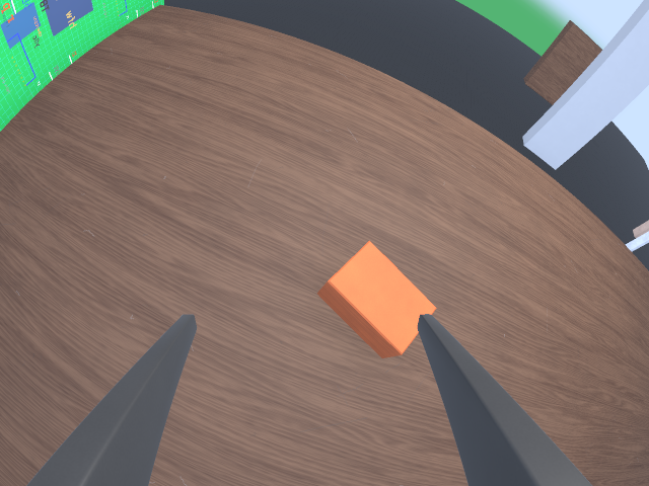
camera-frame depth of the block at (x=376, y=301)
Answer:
23.0 centimetres.
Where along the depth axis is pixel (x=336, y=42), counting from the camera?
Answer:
162.5 centimetres.
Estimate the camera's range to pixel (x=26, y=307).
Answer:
18.3 centimetres.
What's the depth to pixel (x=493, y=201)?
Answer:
36.7 centimetres.
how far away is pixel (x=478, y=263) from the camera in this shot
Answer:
31.8 centimetres.
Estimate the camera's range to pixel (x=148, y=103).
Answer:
30.0 centimetres.
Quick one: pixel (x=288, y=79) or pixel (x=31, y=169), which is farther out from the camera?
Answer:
Pixel (x=288, y=79).
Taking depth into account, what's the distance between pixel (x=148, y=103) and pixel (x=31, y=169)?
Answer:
16.0 centimetres.
